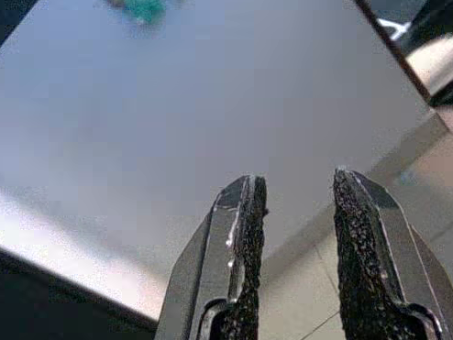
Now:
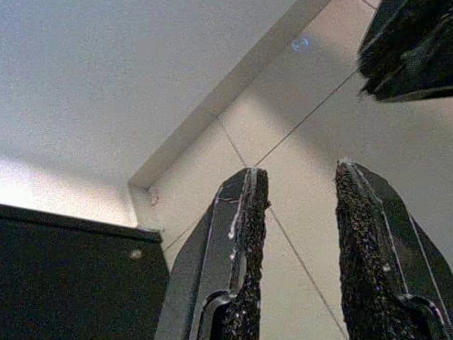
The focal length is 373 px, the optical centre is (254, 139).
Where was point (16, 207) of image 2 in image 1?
[122, 308]
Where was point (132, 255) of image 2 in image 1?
out of view
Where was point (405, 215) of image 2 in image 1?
on the gripper
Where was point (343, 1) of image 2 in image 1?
[450, 151]
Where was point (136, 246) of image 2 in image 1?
out of view
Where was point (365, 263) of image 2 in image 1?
on the gripper
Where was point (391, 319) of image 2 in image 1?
on the gripper
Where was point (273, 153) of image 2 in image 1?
hidden
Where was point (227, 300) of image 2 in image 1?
on the gripper
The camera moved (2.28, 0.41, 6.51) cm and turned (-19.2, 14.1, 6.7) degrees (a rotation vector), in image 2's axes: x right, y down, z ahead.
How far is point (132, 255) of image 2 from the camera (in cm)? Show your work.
In image 1: out of view, so can't triangulate
Estimated depth ≈ 99.4 cm
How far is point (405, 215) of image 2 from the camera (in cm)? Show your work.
In image 1: it moves with the camera, so can't triangulate
Estimated depth ≈ 8.2 cm
